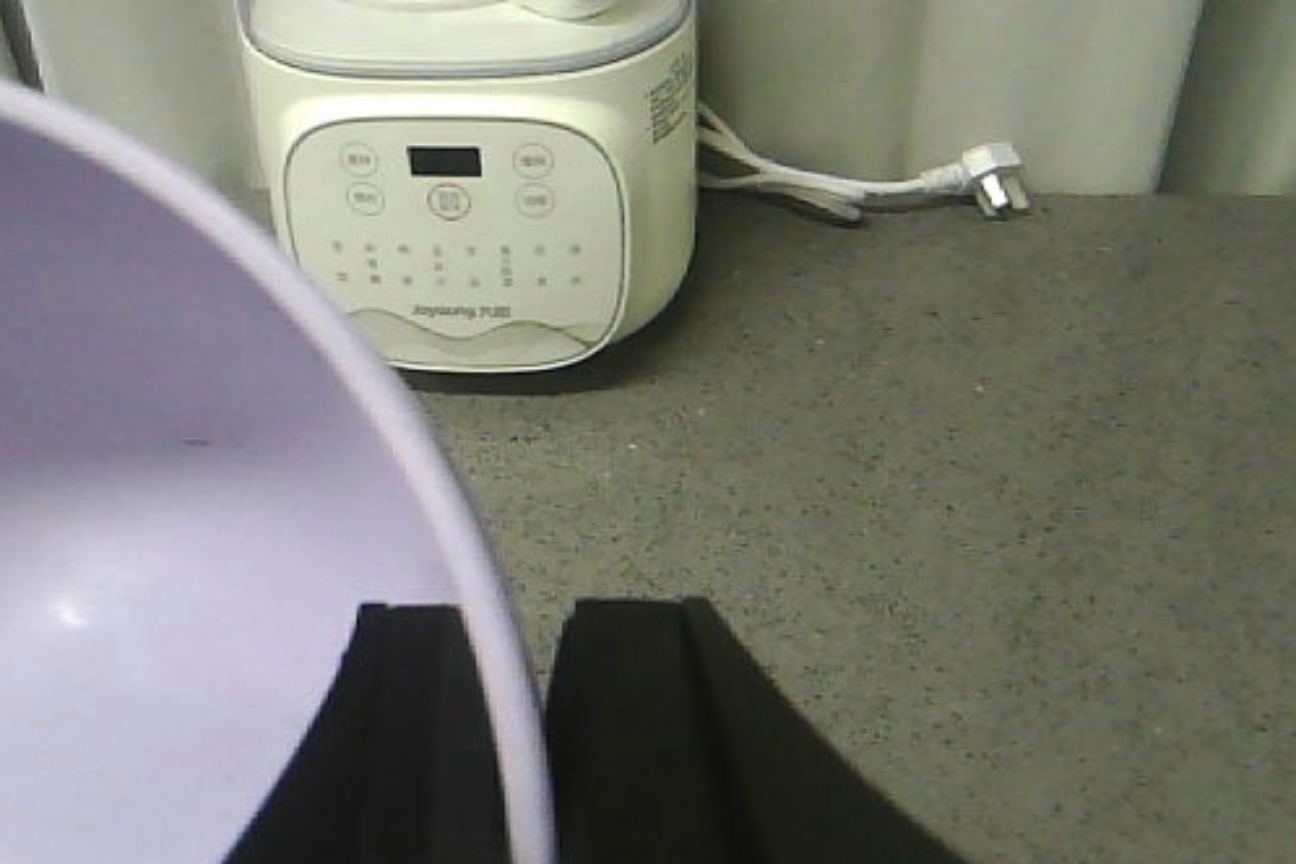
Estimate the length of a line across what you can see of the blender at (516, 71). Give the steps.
True span ~ 18.9 cm
Edge pixels: (248, 71), (693, 71)
Span in pixels = 693 - 248 = 445 px
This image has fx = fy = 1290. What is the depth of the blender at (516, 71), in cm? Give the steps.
Depth = focal length * true span / span in pixels = 1290 * 18.9 / 445 = 54.8 cm
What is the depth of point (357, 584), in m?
0.147
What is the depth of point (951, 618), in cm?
49.5
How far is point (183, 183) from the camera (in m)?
0.114
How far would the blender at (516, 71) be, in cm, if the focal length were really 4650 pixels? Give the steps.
Depth = focal length * true span / span in pixels = 4650 * 18.9 / 445 = 197.5 cm
